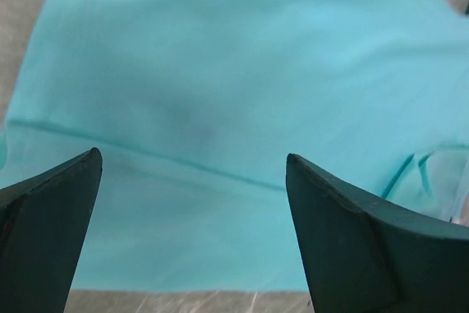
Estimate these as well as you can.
Along the approach axis only, how far from the fingertips to the teal cloth located at (200, 51)? Round it.
Answer: Approx. 9 centimeters
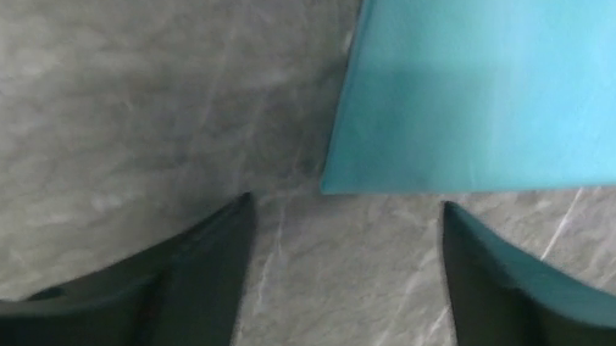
Along the approach axis only, how far from the fingertips to the teal cloth located at (558, 27)? Round it.
Answer: Approx. 6 centimeters
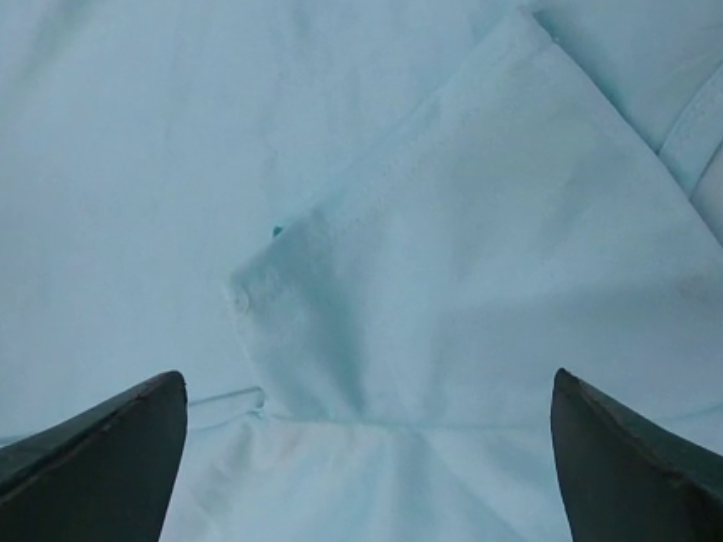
Along the approach axis only, how far from the fingertips to the teal cloth located at (473, 107)? Round it.
Answer: Approx. 11 centimeters
